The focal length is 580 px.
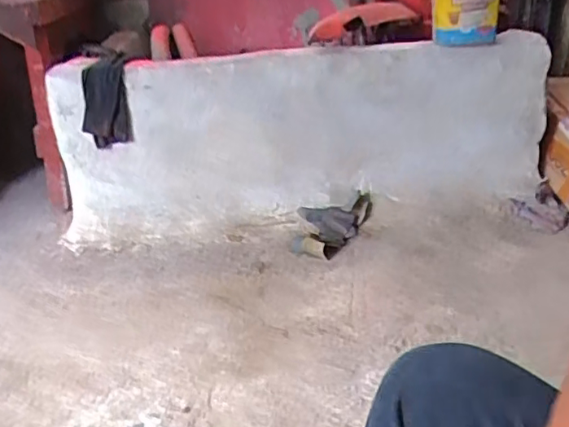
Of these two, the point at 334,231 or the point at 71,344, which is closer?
the point at 71,344

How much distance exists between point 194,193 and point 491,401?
1.258 meters

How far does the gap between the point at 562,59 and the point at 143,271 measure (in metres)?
1.567

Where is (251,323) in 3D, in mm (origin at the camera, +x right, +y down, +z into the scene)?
(-68, 231, 1211)

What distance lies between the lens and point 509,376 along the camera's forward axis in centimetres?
39.9

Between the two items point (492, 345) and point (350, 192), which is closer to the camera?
point (492, 345)

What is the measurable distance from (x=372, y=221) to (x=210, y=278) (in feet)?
1.539

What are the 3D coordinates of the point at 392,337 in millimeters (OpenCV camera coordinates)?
(213, 245, 1142)

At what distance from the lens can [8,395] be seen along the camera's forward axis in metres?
1.074

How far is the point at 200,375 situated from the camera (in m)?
1.077

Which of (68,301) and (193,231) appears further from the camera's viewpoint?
(193,231)

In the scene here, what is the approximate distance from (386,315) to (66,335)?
67.2cm

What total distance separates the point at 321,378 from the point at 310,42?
2.674 feet

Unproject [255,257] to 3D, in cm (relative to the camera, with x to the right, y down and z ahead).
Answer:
(-7.5, 11.3, 147.6)

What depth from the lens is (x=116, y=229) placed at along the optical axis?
5.225ft

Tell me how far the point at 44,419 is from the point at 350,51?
1.155 meters

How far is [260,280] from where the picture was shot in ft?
4.548

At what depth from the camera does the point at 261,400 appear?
39.62 inches

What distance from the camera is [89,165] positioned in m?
1.526

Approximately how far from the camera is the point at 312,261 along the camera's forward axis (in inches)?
55.53

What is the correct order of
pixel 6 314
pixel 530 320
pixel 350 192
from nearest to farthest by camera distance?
pixel 530 320 → pixel 6 314 → pixel 350 192

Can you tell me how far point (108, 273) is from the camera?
1.470m

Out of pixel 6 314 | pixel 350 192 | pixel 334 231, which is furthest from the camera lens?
pixel 350 192
